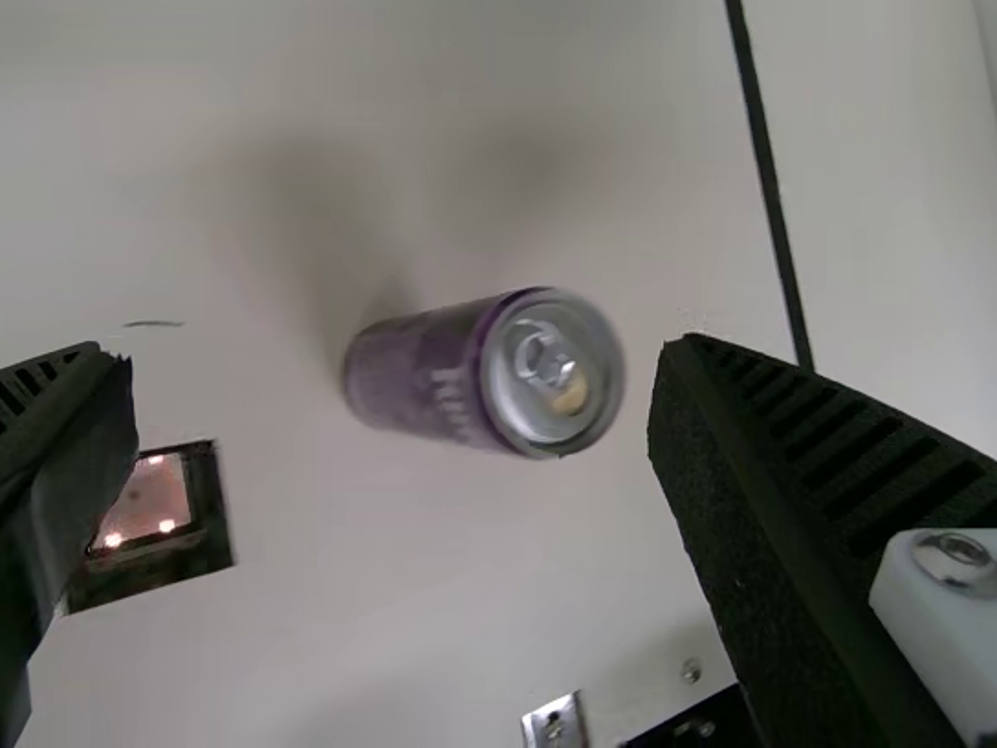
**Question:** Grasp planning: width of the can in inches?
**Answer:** 1.9 inches

